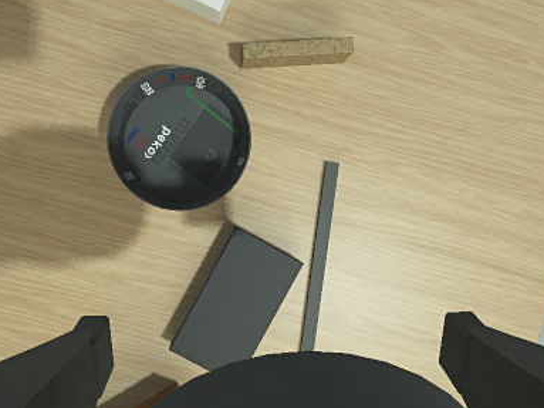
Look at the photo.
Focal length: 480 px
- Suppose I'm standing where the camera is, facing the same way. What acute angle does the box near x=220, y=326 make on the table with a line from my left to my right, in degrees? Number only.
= 61
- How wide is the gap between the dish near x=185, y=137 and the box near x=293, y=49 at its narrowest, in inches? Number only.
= 0.8
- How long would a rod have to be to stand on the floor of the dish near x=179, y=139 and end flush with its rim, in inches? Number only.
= 1.1
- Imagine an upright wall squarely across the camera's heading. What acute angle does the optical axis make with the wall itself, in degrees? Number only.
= 7
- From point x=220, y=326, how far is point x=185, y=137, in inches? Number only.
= 5.1
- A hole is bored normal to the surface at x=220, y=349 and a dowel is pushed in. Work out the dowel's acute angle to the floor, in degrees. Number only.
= 90
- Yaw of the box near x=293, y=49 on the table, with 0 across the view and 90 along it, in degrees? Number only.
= 4
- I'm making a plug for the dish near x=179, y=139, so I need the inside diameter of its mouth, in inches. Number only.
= 3.5
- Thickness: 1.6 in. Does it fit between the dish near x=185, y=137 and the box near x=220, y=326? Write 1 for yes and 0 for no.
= 0
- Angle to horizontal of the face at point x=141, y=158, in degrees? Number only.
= 0
